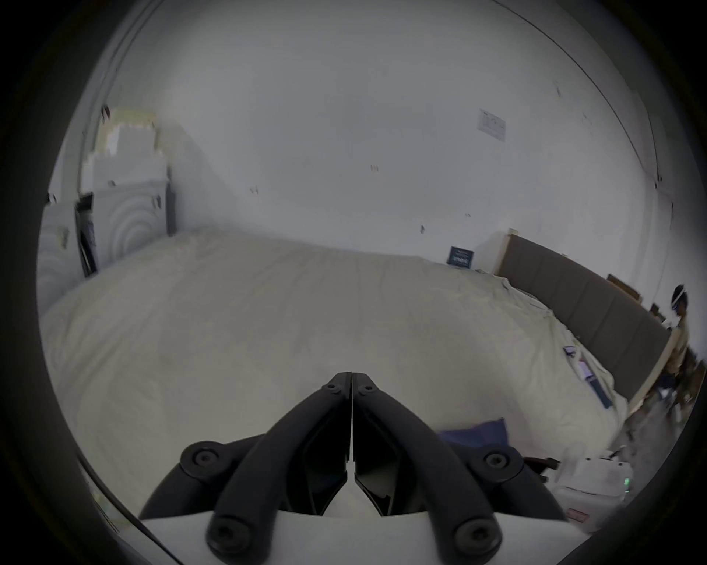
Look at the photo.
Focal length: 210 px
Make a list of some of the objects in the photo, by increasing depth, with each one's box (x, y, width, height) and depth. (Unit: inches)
- blue cloth: [438, 418, 71, 29]; 10.0 in
- white wall switch plate: [478, 109, 28, 33]; 33.1 in
- dark blue box: [447, 246, 27, 23]; 47.6 in

